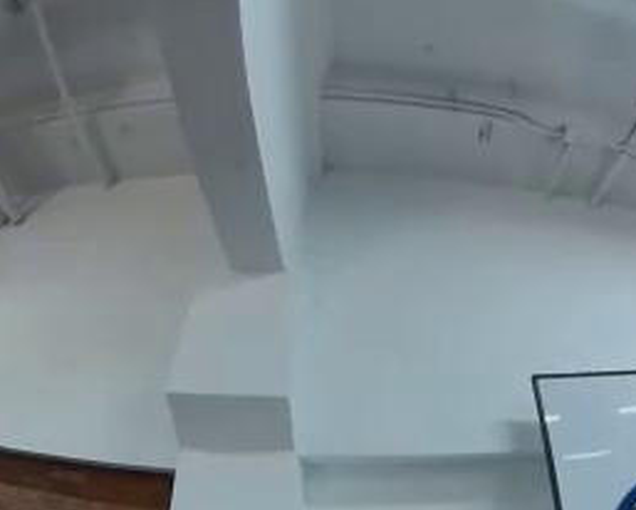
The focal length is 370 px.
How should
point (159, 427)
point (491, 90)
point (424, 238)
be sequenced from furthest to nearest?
point (491, 90) > point (424, 238) > point (159, 427)

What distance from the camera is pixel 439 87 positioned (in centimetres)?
204.2

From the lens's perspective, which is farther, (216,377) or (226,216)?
(226,216)

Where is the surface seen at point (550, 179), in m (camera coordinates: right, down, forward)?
(1.407, -0.546, 2.078)

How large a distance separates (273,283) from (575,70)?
2021mm

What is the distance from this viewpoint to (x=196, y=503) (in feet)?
3.443

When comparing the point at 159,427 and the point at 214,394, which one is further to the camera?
the point at 159,427

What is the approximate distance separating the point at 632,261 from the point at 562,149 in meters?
0.793

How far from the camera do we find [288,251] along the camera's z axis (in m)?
1.549

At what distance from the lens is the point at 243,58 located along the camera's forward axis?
960mm

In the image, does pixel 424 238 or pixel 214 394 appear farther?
pixel 424 238

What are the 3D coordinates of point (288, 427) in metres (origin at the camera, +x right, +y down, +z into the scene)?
(-0.115, 0.537, 1.130)

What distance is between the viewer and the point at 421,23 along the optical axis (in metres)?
1.873

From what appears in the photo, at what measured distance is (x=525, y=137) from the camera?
1.955 metres

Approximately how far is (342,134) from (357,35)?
0.539 metres

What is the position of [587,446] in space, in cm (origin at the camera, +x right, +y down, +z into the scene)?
(85.5, 60.0, 87.8)

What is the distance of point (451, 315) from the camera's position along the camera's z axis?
4.940ft

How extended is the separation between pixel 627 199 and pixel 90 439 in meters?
3.272

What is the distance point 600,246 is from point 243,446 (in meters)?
2.136

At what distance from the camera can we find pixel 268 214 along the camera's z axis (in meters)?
1.314

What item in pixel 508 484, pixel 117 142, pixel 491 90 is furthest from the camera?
pixel 117 142

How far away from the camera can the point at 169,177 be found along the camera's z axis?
247.3 cm

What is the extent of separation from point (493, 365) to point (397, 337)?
41.2cm
